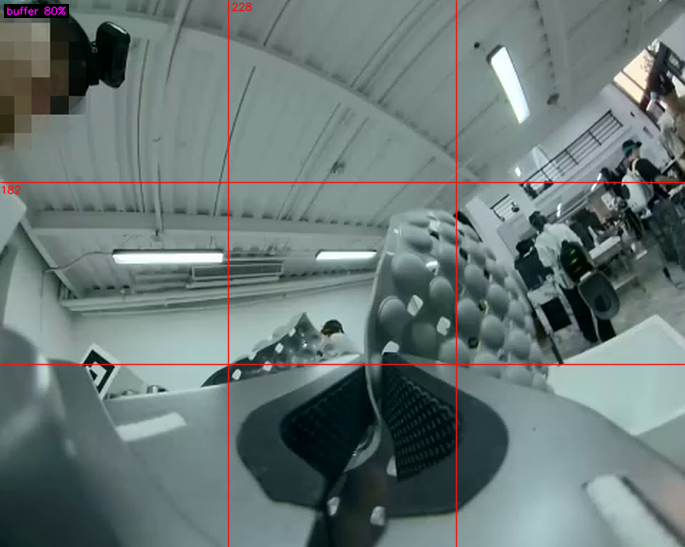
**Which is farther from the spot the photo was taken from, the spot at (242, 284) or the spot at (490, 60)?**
the spot at (242, 284)

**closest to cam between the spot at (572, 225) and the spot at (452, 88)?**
the spot at (452, 88)

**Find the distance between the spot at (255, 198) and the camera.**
roughly 214 centimetres

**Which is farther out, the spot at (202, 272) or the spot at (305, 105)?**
the spot at (202, 272)

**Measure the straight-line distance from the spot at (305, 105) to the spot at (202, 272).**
roughly 227 centimetres

